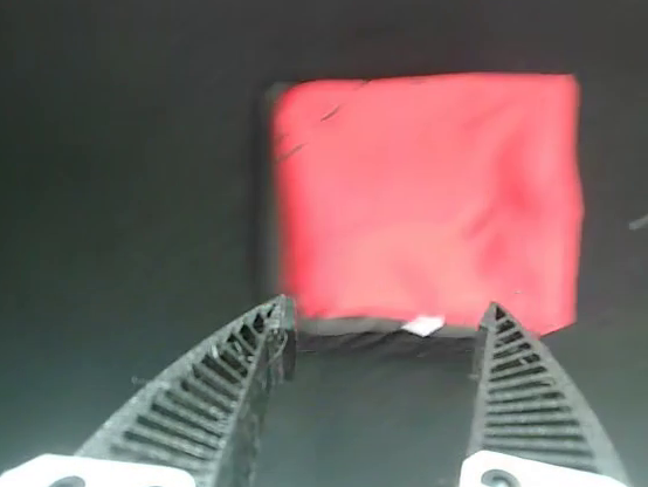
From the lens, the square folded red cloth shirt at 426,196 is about thirty centimetres away.
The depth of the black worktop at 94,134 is thirty-two centimetres.
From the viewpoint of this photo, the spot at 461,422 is thirty-three centimetres away.
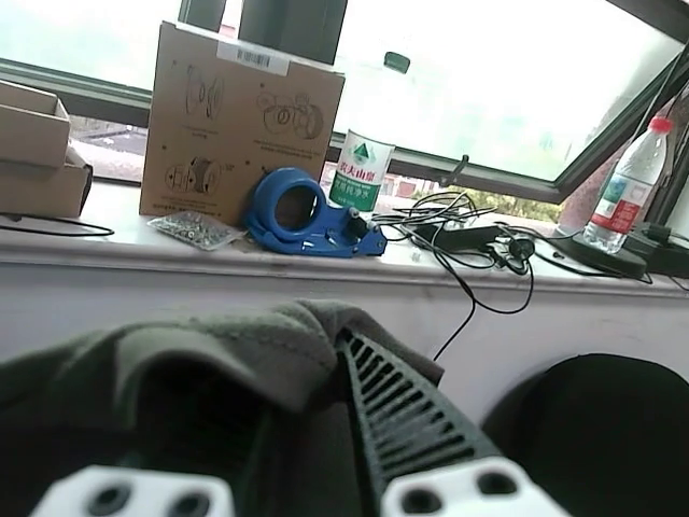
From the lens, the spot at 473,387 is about seventy centimetres away.
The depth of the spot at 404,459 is eight centimetres.
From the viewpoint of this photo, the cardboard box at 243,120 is fifty centimetres away.
